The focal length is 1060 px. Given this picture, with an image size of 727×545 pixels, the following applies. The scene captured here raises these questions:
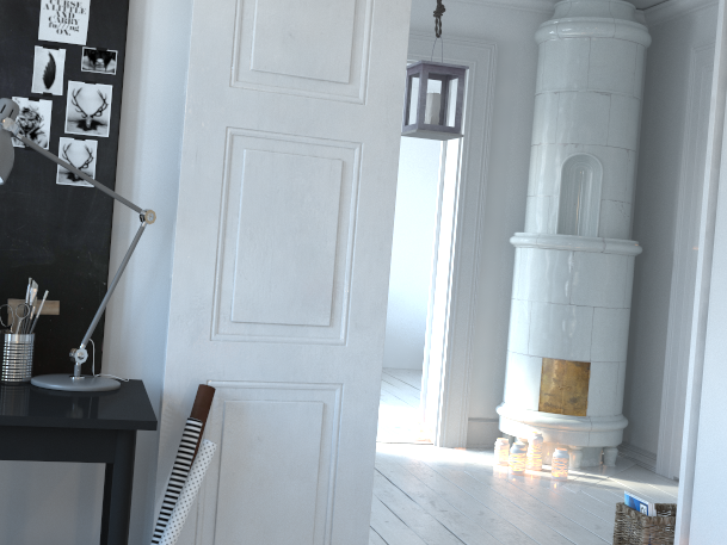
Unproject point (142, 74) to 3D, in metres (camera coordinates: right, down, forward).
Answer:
(-0.64, -0.58, 3.05)

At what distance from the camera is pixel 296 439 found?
10.2ft

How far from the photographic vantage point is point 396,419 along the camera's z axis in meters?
7.46

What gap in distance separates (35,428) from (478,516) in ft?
9.54

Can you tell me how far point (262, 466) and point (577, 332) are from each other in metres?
3.39

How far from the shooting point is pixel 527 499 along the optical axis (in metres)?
5.28

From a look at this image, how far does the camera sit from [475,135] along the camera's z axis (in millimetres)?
6480

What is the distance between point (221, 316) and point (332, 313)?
0.34 m

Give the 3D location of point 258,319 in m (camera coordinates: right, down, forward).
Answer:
(-0.30, 0.13, 3.03)

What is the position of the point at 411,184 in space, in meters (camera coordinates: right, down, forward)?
(0.48, -0.88, 10.59)

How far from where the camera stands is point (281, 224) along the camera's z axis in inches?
120

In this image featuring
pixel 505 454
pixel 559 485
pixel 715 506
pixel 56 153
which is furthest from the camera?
pixel 505 454

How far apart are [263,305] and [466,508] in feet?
7.61

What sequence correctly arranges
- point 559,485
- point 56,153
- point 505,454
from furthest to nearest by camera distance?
point 505,454 → point 559,485 → point 56,153

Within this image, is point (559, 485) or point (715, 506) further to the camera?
point (559, 485)

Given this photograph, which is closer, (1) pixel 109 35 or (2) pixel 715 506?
(1) pixel 109 35

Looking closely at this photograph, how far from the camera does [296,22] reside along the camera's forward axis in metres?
3.03

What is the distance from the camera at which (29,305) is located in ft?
9.08

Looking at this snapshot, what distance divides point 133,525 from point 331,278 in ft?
3.05

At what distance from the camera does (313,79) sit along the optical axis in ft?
10.1

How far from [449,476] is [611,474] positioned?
105 cm

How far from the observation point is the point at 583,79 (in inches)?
241

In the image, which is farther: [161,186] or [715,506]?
[715,506]
